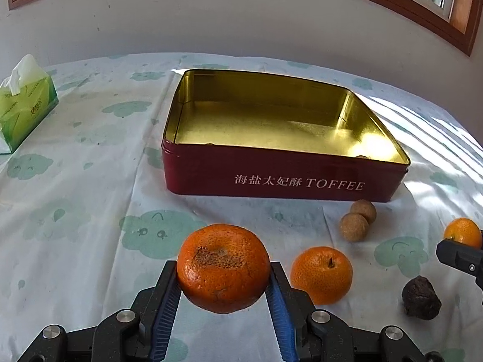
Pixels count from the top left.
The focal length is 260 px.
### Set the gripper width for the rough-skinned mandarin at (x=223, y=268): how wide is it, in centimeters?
Approximately 4 centimeters.

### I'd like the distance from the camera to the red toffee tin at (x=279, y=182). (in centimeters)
Approximately 21 centimeters.

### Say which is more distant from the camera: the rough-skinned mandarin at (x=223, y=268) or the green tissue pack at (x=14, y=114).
The green tissue pack.

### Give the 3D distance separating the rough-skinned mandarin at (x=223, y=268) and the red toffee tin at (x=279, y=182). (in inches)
Approximately 5 inches.

